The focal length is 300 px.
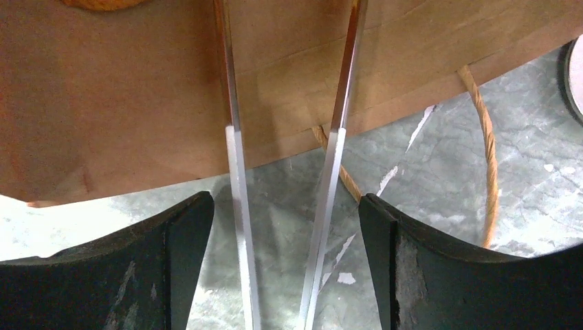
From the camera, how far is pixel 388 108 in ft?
0.510

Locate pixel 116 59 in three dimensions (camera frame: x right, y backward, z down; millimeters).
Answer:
(-95, -156, -55)

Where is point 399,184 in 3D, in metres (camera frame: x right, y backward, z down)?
(0.054, -0.157, 0.011)

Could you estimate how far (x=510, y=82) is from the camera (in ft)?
0.517

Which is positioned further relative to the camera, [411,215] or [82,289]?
[411,215]

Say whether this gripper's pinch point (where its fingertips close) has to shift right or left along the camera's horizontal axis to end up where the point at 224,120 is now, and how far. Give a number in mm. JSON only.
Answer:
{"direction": "left", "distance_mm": 32}

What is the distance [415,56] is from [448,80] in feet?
0.068

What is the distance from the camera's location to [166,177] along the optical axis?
6.14 inches

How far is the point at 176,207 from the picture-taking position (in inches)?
4.85

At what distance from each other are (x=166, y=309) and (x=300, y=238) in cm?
7.3

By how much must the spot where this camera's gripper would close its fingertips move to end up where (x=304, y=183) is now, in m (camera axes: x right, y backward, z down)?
(0.010, -0.008, -0.008)

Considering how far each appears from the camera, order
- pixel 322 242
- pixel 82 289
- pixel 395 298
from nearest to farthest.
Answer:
pixel 82 289
pixel 395 298
pixel 322 242

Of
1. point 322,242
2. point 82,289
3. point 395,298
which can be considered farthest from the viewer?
point 322,242

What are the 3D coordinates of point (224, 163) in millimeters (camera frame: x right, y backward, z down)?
(-38, -156, 0)

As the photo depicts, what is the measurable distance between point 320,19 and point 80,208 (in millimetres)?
164

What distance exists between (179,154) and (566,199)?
20.4 centimetres

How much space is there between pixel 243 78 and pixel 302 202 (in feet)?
0.240

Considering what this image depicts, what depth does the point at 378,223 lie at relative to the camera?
114 mm

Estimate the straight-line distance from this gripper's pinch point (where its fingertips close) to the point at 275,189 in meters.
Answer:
0.011

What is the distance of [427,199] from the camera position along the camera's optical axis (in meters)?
0.156

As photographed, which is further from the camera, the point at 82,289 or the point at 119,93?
the point at 119,93

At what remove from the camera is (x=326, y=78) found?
0.521ft

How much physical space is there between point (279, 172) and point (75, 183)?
0.105 m

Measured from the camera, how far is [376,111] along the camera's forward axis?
0.511ft

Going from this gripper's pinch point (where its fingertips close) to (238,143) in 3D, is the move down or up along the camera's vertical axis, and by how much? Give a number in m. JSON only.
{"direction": "up", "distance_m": 0.029}

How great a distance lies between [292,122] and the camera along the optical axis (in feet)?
0.520

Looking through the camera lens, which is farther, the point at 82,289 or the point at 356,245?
the point at 356,245
